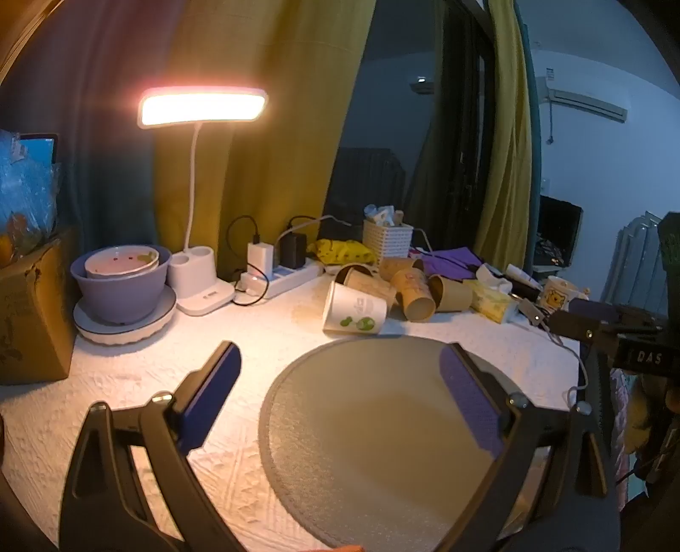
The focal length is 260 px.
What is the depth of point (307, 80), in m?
0.396
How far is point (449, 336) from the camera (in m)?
0.401
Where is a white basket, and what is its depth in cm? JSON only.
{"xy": [383, 240], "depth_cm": 62.3}
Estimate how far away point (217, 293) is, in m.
0.398
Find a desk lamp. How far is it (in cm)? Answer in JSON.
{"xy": [202, 292], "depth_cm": 39.3}
